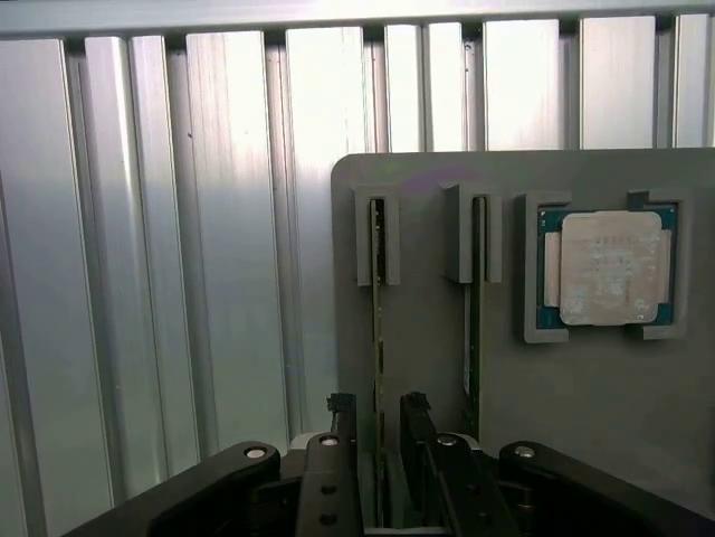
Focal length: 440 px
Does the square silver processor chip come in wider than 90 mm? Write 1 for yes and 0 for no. 0
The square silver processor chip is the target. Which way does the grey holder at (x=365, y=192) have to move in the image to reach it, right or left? right
